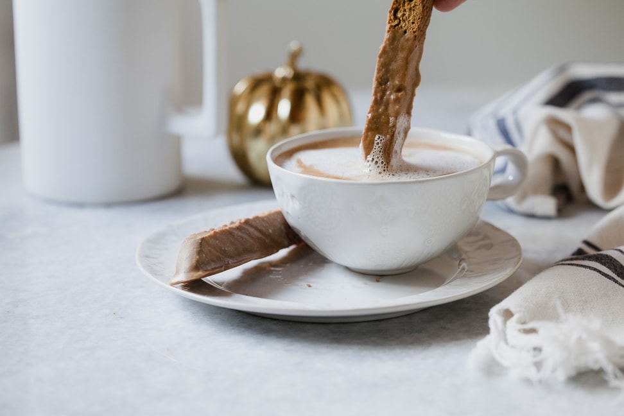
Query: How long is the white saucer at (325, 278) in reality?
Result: I'd guess 0.167 metres.
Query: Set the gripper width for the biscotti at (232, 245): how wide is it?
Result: About 0.018 metres across.
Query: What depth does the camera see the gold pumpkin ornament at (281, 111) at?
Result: The depth is 0.685 metres.
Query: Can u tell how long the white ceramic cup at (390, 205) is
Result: Around 0.103 metres, longest side.
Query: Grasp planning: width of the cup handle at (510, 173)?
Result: Close to 0.016 metres.
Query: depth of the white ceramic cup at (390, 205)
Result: The depth is 0.469 metres.
